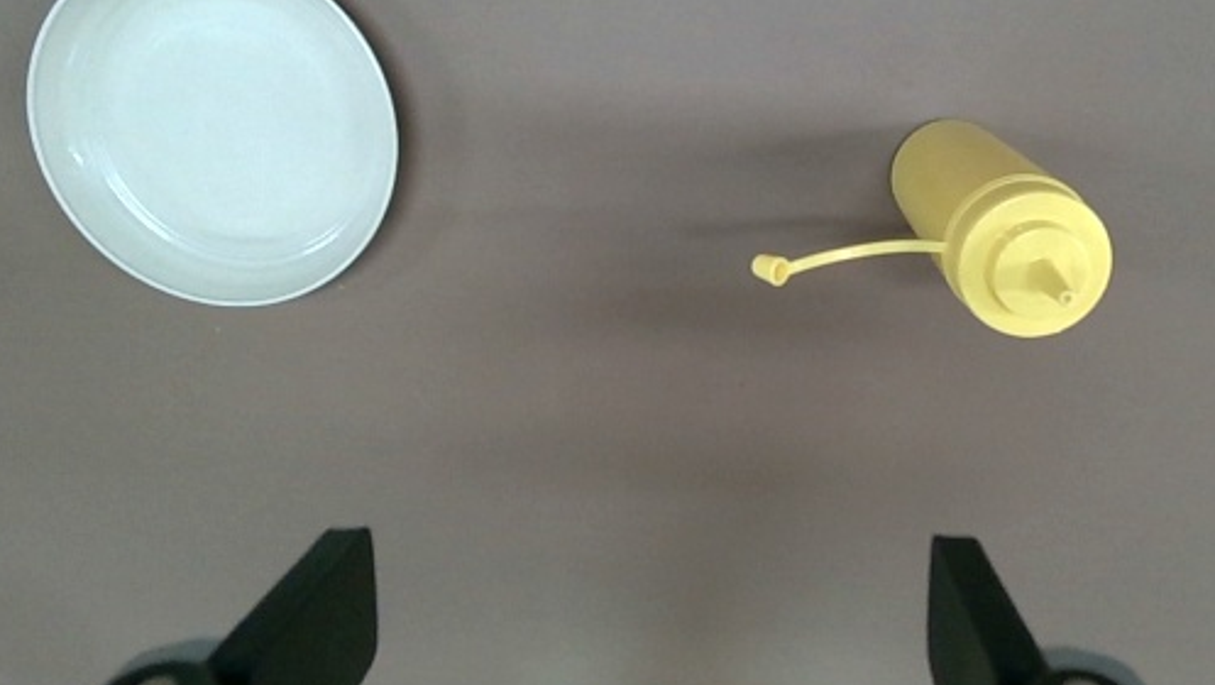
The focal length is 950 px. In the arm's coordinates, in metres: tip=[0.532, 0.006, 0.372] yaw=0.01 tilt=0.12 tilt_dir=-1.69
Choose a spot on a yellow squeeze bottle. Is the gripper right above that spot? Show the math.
Yellow squeeze bottle: pixel (1013, 236)
Going straight down, the gripper lands at: (706, 164)
Error right in the picture ≈ 0.121 m
Error up in the picture ≈ 0.003 m
Picture right, in the arm's axes = (cos(yaw), sin(yaw)) = (cos(0.01), sin(0.01)) = (1.000, 0.010)
Picture up, in the arm's axes = (-sin(yaw), cos(yaw)) = (-0.010, 1.000)
Move = error right · picture right + error up · picture up = 0.121 · (1.000, 0.010) + 0.003 · (-0.010, 1.000) = (0.121, 0.004) m
Target = tip + move = (0.532, 0.006) + (0.121, 0.004) = (0.653, 0.010) m
Distance to move = √(0.121² + 0.004²) = 0.121 m
Lined up (within 0.02 m)? 0.121 ≥ 0.02, so no
